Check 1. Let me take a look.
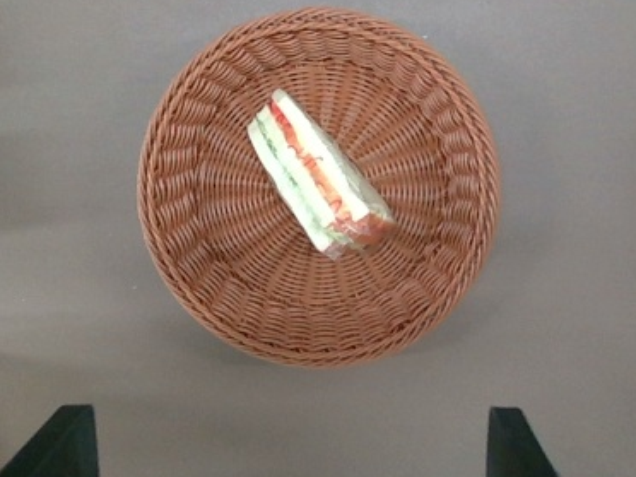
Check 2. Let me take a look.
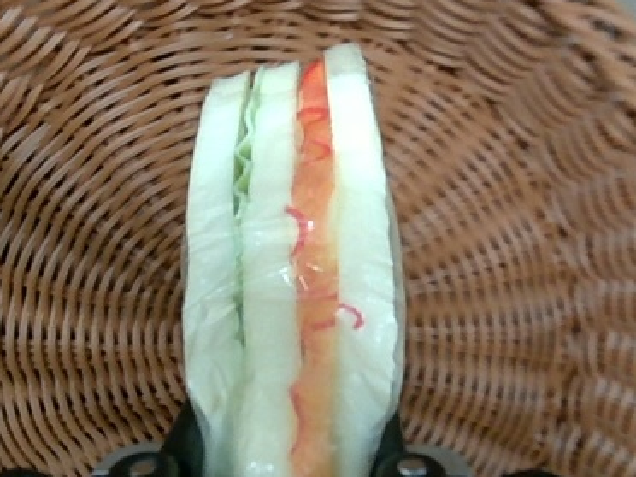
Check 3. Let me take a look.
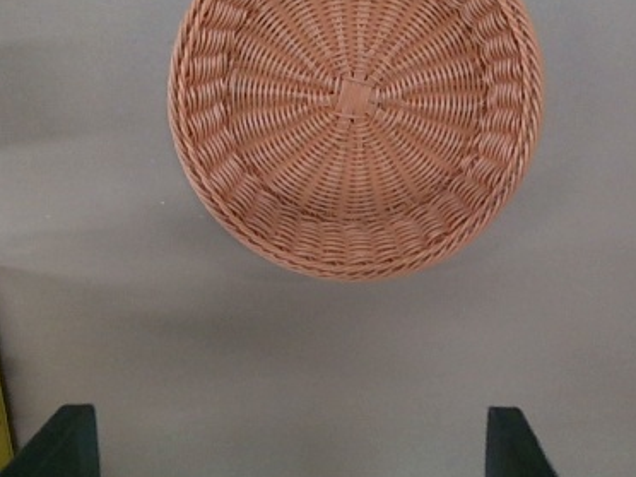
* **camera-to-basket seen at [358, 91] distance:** 55.0 cm.
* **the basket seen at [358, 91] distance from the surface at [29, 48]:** 28.1 cm.
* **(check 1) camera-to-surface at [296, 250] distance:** 58.9 cm.
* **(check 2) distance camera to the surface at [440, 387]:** 23.4 cm.
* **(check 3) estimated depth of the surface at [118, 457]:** 67.1 cm.
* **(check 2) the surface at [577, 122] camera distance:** 20.0 cm.
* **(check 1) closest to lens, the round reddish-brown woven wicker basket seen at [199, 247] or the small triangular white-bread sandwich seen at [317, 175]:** The small triangular white-bread sandwich.
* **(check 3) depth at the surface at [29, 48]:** 56.3 cm.
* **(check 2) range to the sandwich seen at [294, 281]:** 14.3 cm.
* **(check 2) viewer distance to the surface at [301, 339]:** 13.9 cm.
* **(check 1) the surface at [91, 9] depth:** 56.9 cm.
